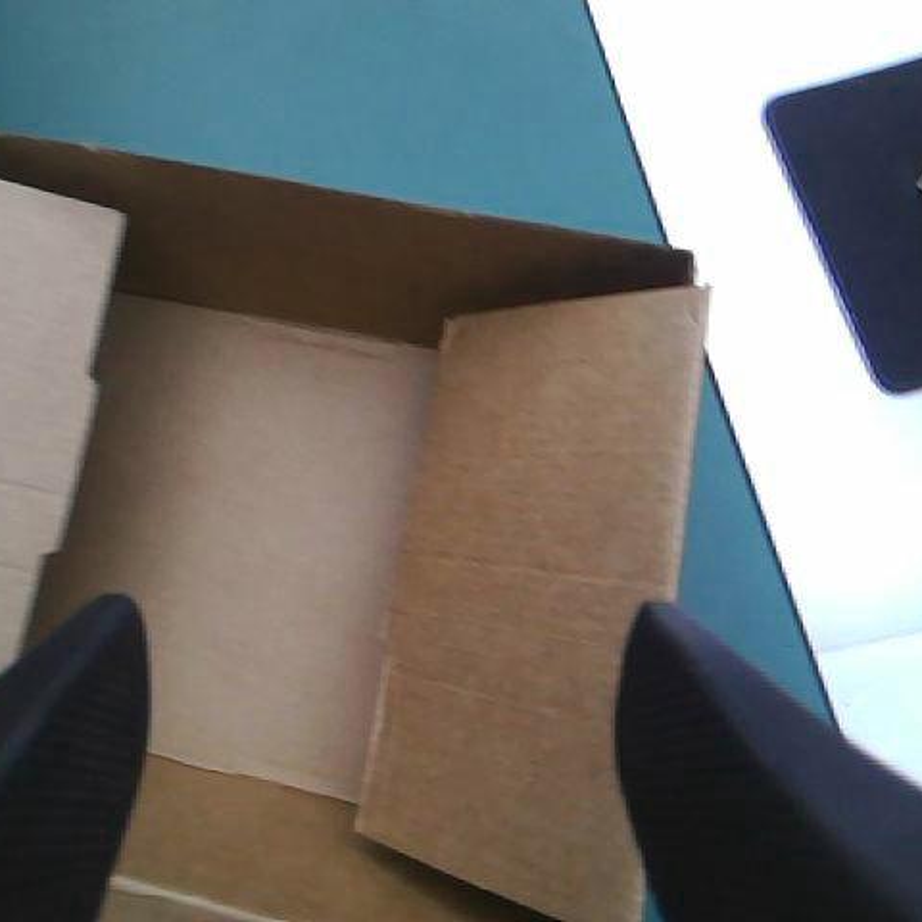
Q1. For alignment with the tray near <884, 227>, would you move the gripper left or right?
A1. Right, that's it.

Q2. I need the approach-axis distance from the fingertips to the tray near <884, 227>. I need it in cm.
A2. 34.2 centimetres forward.

